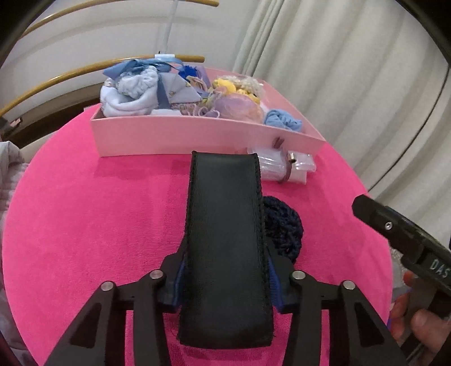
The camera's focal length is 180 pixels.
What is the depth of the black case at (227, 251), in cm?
10.1
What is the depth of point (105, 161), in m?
0.185
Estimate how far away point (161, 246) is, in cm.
15.9
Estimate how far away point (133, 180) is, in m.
0.184
